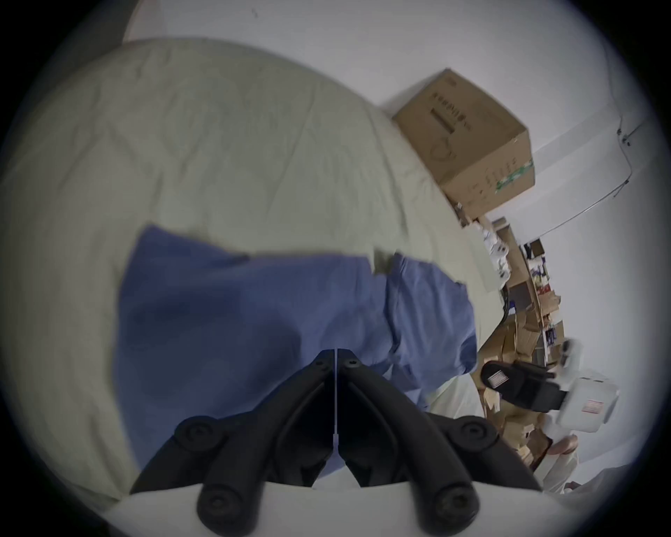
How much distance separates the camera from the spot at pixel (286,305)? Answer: About 14.7 cm.
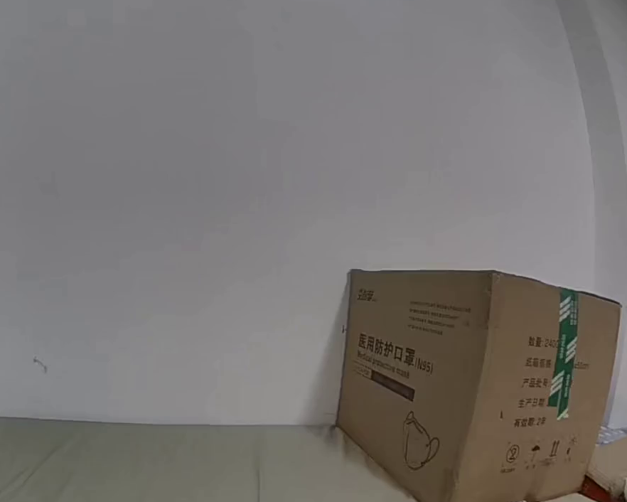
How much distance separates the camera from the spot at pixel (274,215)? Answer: About 120.3 cm.
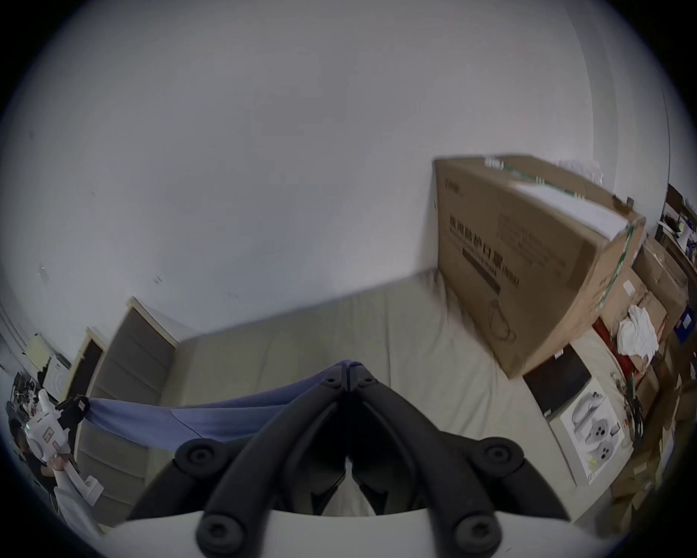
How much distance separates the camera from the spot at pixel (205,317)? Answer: About 89.5 cm.
